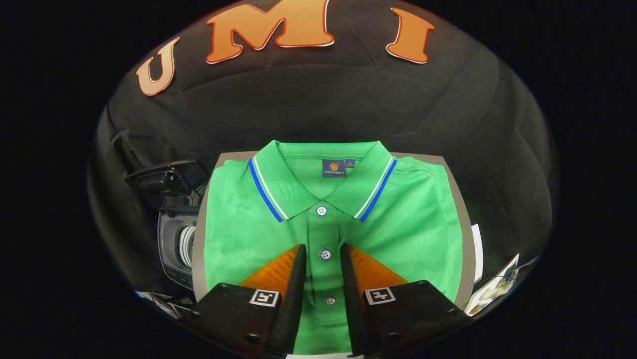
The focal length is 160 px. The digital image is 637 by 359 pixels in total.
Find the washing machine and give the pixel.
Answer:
(174, 244)

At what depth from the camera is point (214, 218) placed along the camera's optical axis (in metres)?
0.148

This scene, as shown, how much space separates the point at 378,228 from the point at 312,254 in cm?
7.1

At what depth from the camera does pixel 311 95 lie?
462 millimetres

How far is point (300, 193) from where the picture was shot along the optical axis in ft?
0.541

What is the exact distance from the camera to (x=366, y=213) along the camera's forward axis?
156mm

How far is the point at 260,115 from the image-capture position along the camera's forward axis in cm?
51.2

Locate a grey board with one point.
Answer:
(461,199)

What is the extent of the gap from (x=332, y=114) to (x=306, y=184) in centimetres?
46.8

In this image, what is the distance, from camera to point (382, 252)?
0.426 ft

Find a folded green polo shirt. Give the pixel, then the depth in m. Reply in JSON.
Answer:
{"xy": [418, 225], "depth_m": 0.146}

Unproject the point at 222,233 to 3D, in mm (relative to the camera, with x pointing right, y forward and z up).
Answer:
(-107, 137, -63)

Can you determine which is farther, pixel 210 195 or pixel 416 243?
pixel 210 195

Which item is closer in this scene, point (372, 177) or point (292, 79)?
point (372, 177)

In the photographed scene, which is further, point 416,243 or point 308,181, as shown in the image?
point 308,181

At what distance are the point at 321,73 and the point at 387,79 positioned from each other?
0.732ft

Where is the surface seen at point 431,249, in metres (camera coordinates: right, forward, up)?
(0.116, 0.127, -0.083)

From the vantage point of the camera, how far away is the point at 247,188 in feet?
0.573

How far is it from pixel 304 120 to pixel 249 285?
1.948ft

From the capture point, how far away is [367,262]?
104 mm
